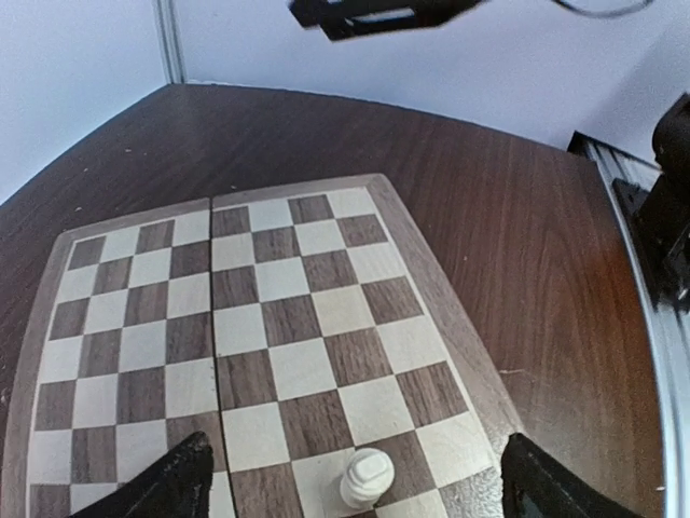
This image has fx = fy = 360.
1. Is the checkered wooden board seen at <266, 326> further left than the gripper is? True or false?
True.
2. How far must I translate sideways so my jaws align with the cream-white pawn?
Seen from the wrist camera, the cream-white pawn is offset from the fingertips by 4 millimeters to the right.
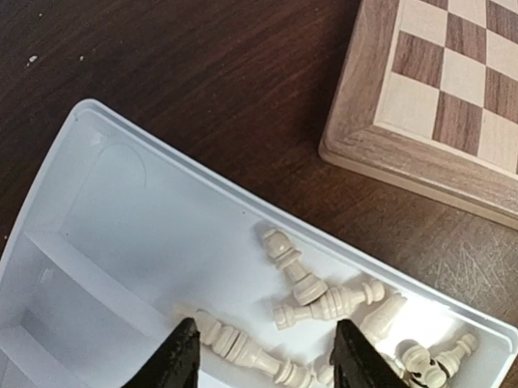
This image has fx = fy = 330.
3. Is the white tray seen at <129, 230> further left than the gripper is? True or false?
True.
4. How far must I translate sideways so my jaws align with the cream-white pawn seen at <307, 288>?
Seen from the wrist camera, the cream-white pawn seen at <307, 288> is offset from the fingertips by 20 millimeters to the right.
